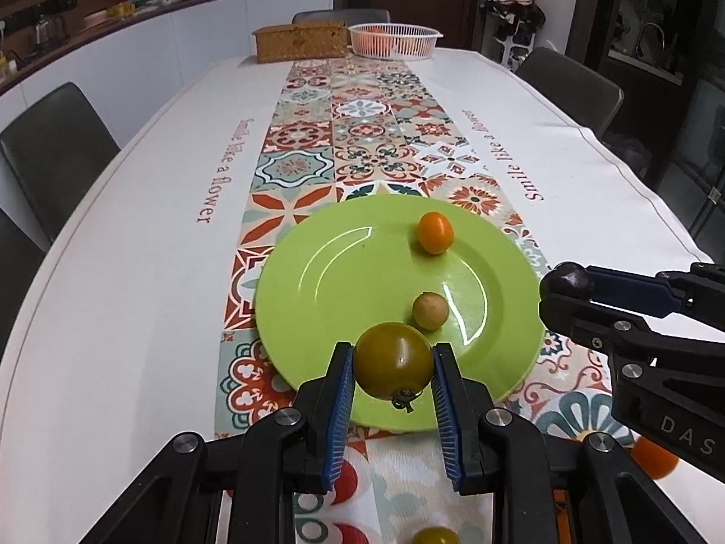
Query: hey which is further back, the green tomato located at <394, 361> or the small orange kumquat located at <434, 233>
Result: The small orange kumquat, by depth.
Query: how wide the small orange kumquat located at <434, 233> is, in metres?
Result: Looks like 0.035 m.
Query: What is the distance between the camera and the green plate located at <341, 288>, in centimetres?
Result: Close to 26.6 cm.
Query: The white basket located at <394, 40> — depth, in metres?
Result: About 0.756 m.
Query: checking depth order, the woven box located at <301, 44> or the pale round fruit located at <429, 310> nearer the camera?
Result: The pale round fruit.
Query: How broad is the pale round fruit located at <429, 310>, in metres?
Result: Just about 0.026 m.
